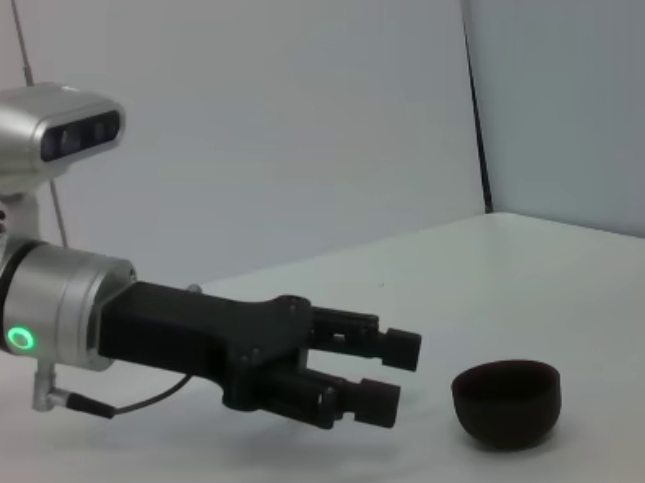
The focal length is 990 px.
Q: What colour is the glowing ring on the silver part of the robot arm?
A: The glowing ring is green.
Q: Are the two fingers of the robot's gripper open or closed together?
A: Open, with a gap between them
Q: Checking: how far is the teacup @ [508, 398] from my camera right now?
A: roughly 47.7 centimeters
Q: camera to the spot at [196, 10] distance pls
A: roughly 84.8 centimeters
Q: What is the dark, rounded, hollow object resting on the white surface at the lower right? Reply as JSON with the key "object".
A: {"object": "bowl"}
